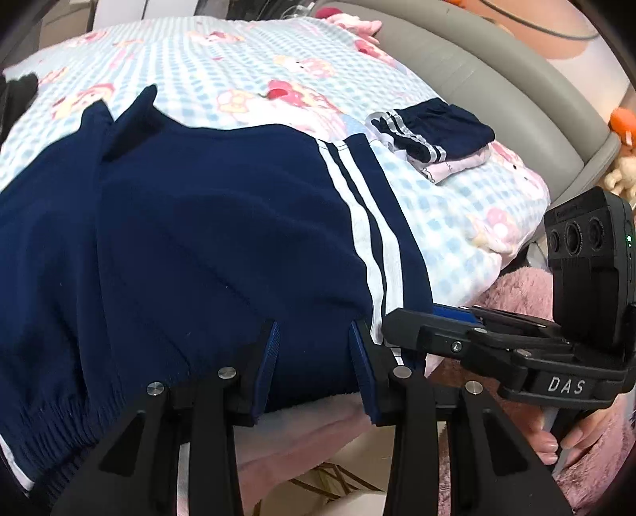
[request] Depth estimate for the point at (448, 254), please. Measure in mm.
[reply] Around 206 mm.
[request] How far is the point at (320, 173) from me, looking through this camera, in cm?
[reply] Around 17.9 cm.
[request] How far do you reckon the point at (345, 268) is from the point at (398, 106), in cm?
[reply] Around 47.7 cm.
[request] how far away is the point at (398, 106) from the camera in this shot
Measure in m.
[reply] Around 0.424 m.
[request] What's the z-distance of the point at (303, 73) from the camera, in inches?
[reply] Around 16.5 in.
